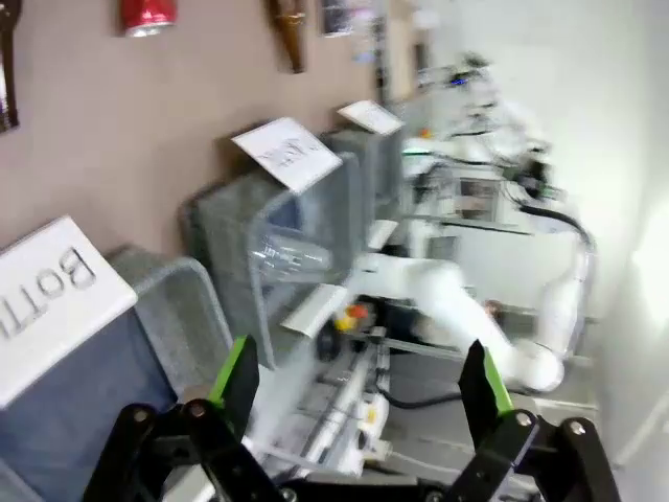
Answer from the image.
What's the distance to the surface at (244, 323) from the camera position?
About 43.1 cm.
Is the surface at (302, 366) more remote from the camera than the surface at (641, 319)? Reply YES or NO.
NO.
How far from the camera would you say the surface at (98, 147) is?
About 29.2 cm.
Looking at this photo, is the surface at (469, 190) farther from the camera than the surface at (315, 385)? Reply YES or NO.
YES.
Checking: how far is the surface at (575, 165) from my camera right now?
About 279.6 cm.
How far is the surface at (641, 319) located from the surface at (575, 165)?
About 145.0 cm.
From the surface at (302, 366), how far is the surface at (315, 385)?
About 13.1 cm.
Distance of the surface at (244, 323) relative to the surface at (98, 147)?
About 25.2 cm.
